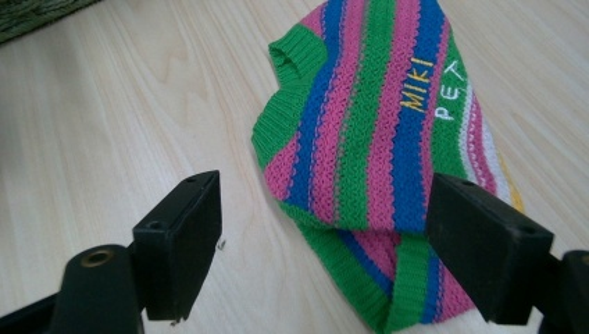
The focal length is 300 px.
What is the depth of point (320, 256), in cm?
16.9
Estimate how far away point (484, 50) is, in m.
0.197
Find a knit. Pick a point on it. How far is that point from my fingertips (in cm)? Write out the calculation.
Where the fingertips would meet: pixel (318, 184), depth: about 11.2 cm
Knit: pixel (371, 121), depth: about 16.0 cm
Forward = object depth - fingertip depth = 16.0 - 11.2 = 4.8 cm
Right of the fingertips: about 3.2 cm
Down from the fingertips: about -3.0 cm
Distance = sqrt(forward^2 + right^2 + down^2) = sqrt(4.8^2 + 3.2^2 + (-3.0)^2) = 6.5 cm
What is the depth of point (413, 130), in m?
0.164
